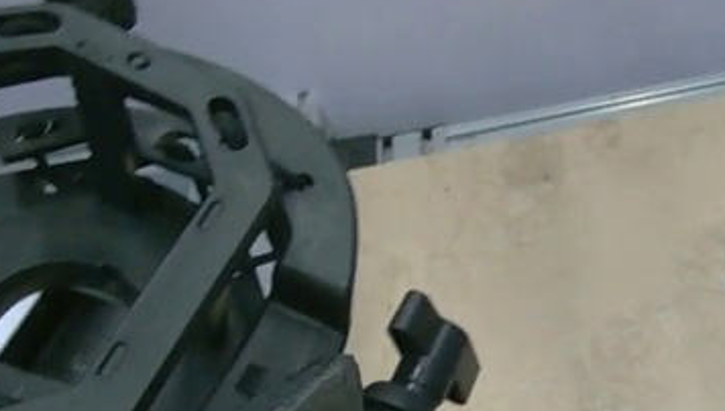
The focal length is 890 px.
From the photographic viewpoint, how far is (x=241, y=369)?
161 millimetres

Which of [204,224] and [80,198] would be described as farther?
[80,198]

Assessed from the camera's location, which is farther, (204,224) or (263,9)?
(263,9)

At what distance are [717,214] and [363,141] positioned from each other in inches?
11.11

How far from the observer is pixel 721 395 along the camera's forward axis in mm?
422

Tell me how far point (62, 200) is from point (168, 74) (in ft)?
0.16

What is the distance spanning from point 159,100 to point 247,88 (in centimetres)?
1.5

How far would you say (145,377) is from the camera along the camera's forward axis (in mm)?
140

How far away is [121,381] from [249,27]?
1.742 ft

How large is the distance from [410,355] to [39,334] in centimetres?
7.5

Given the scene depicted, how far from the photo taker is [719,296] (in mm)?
461

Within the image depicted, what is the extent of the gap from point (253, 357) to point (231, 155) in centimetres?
3.5

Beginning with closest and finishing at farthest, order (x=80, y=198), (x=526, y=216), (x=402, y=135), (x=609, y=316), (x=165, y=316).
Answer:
(x=165, y=316) < (x=80, y=198) < (x=609, y=316) < (x=526, y=216) < (x=402, y=135)

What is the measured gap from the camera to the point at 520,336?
49.1 centimetres

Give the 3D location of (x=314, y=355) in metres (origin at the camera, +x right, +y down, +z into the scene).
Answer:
(-0.008, 0.028, 0.167)

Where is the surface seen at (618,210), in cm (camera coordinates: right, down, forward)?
(15.6, 0.2, 52.8)

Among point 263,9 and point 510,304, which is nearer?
point 510,304

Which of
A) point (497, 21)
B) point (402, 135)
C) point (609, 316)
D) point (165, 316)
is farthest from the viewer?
point (402, 135)

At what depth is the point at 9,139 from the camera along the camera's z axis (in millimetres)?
199

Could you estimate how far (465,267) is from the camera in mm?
539

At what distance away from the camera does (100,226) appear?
20.1cm

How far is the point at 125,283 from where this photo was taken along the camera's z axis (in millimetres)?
196

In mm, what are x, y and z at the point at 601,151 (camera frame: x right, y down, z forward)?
(156, -36, 566)
